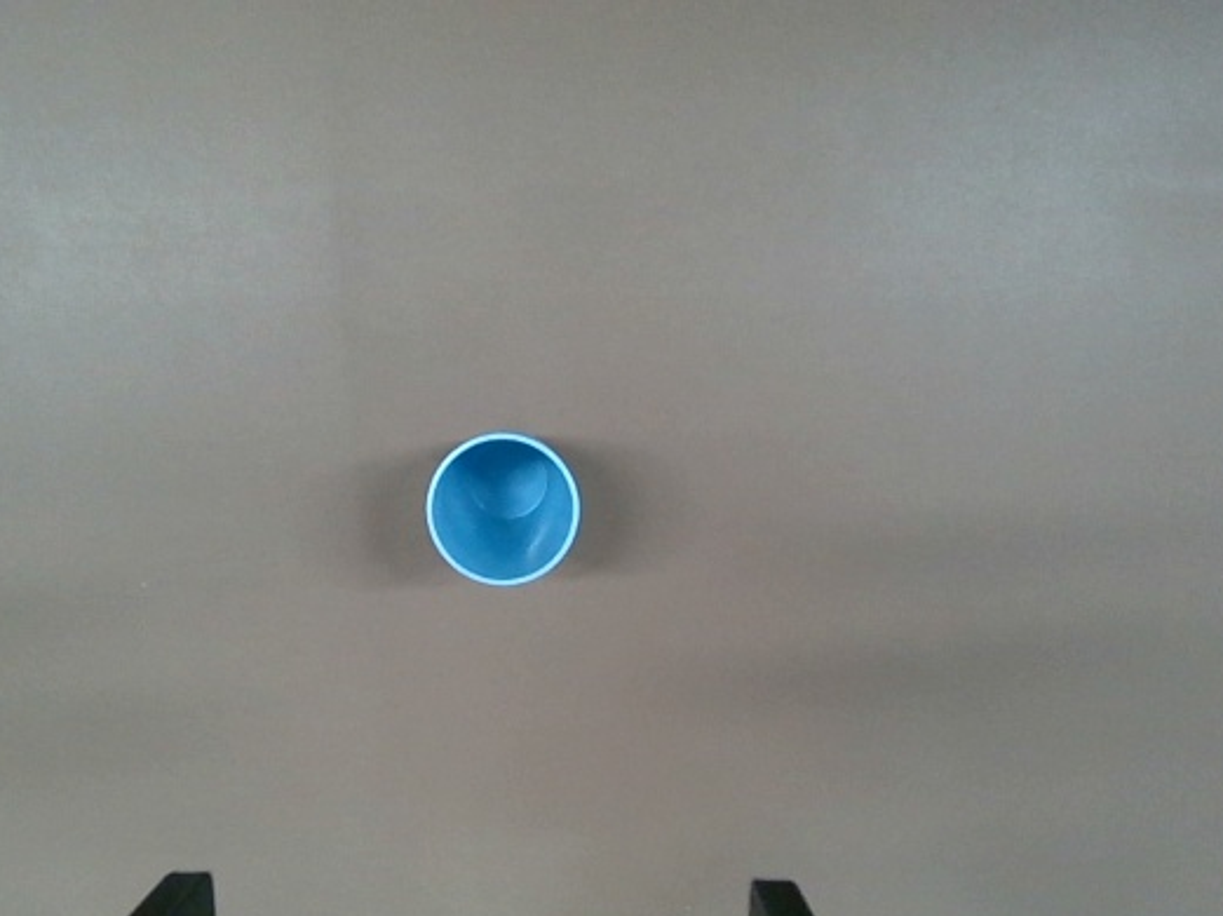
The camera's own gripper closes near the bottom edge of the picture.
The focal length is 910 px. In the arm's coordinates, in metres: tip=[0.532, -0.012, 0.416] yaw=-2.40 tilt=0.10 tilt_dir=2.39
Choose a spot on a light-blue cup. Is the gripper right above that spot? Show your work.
Light-blue cup: at (505, 499)
Going straight down, the gripper lands at: (521, 523)
Error right in the picture ~ -0.009 m
Error up in the picture ~ 0.014 m
Picture right, in the arm's axes = (cos(yaw), sin(yaw)) = (cos(-2.40), sin(-2.40)) = (-0.737, -0.675)
Picture up, in the arm's axes = (-sin(yaw), cos(yaw)) = (0.675, -0.737)
Move = error right * picture right + error up * picture up = -0.009 * (-0.737, -0.675) + 0.014 * (0.675, -0.737) = (0.016, -0.004) m
New position = tip + move = (0.532, -0.012) + (0.016, -0.004) = (0.548, -0.016) m
Distance to move = sqrt(0.016**2 + (-0.004)**2) = 0.016 m
Lined up (within 0.02 m)? 0.016 < 0.02, so yes
